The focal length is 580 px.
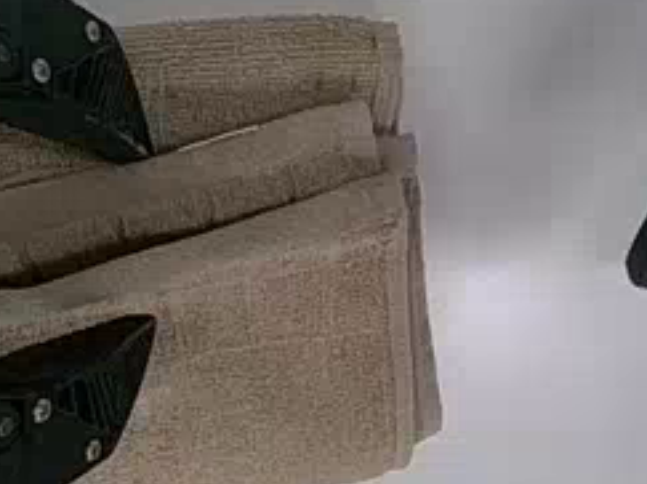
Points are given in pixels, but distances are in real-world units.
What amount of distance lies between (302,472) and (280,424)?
2.6 centimetres

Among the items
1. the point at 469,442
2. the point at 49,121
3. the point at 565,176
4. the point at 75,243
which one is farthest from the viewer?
the point at 469,442

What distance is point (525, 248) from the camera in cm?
30.3

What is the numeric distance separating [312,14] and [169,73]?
5.8 cm

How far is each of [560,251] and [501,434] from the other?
5.76 inches

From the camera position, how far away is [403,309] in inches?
9.48

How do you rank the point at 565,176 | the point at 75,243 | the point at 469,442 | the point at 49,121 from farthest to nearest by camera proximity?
the point at 469,442 → the point at 565,176 → the point at 75,243 → the point at 49,121

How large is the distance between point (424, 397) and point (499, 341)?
0.097 m

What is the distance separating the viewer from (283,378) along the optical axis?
0.244 m

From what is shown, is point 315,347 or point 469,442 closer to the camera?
point 315,347

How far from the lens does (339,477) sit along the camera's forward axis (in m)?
0.259

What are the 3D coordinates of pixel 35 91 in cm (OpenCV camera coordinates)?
(-7.8, -4.1, 16.1)

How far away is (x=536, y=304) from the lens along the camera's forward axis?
0.328 meters

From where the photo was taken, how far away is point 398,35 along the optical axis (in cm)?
22.0

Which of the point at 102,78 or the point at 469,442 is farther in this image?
the point at 469,442

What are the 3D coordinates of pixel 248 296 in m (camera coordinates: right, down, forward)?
(-0.029, 0.021, 0.227)

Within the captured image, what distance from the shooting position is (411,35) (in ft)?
0.756

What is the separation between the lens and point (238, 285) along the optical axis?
22.2 centimetres

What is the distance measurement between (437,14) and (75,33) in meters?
0.135

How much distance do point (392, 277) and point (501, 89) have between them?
0.099 metres

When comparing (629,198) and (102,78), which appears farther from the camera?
(629,198)

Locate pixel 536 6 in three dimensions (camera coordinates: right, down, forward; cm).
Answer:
(8.9, -9.9, 23.5)

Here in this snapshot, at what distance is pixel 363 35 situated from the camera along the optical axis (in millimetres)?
216
